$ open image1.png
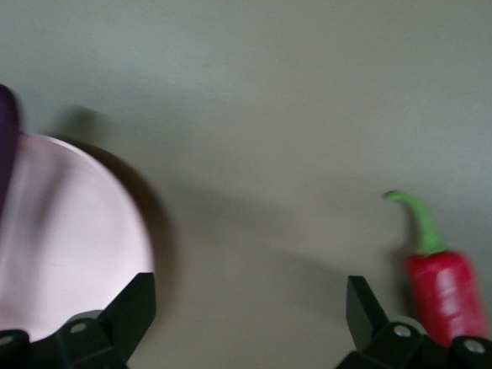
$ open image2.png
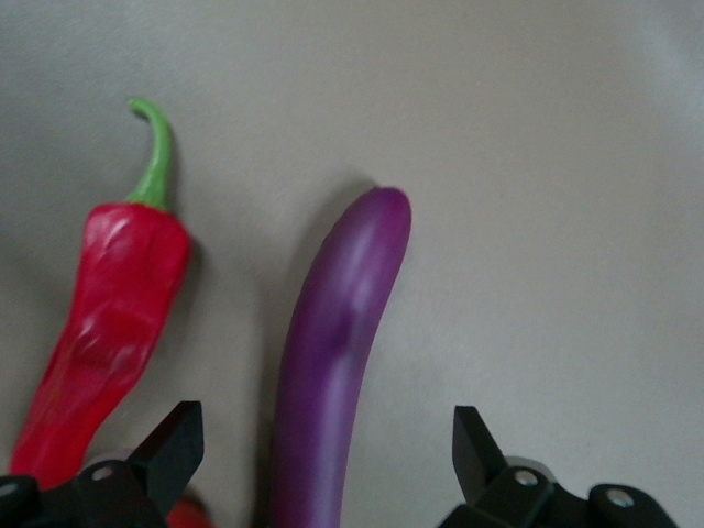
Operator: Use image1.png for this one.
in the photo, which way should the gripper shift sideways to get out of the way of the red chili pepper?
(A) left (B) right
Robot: A
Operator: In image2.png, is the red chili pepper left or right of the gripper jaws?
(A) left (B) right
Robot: A
